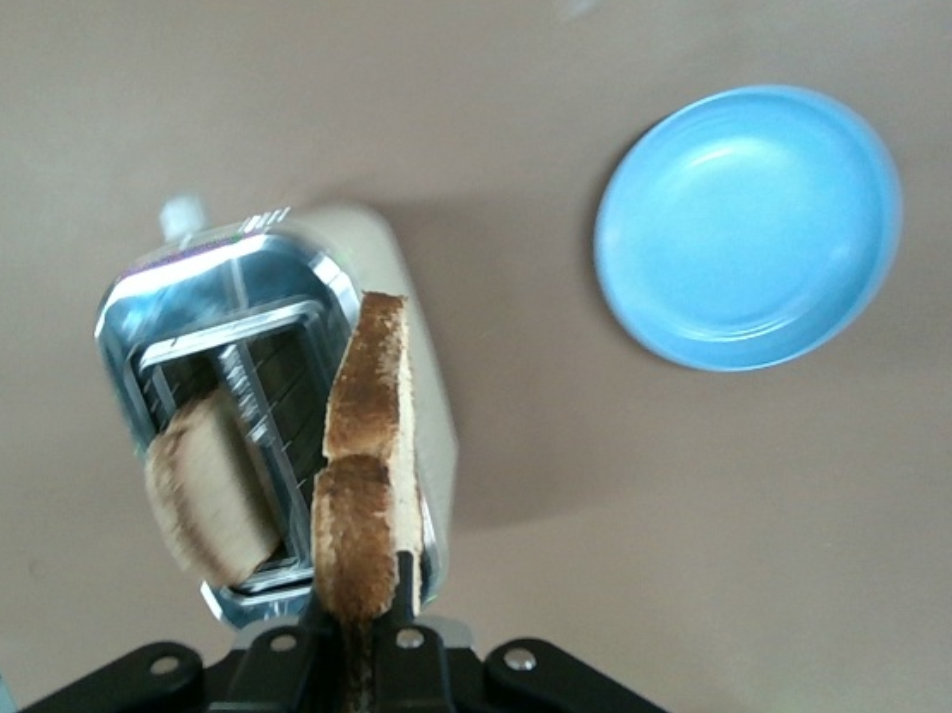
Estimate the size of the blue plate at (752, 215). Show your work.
Real size ≈ 20.8 cm
Endpoints: (596, 227), (899, 227)
Size in pixels = 899 − 596 = 303 px
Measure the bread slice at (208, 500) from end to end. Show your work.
Real size ≈ 9.9 cm
Endpoints: (177, 411), (237, 583)
Size in pixels = √((237 − 177)² + (583 − 411)²) = 182 px
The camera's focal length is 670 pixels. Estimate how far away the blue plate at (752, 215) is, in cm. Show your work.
Distance from the camera = focal length × real size ÷ size in pixels = 670 × 20.8 ÷ 303 = 46.0 cm
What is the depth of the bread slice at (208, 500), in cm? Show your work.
Distance from the camera = focal length × real size ÷ size in pixels = 670 × 9.9 ÷ 182 = 36.4 cm
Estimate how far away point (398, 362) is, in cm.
15.7
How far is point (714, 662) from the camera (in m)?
0.582
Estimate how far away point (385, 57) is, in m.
0.477
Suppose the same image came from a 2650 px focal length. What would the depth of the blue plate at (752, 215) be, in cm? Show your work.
Distance from the camera = focal length × real size ÷ size in pixels = 2650 × 20.8 ÷ 303 = 181.9 cm
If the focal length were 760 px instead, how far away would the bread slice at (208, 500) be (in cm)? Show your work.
Distance from the camera = focal length × real size ÷ size in pixels = 760 × 9.9 ÷ 182 = 41.3 cm
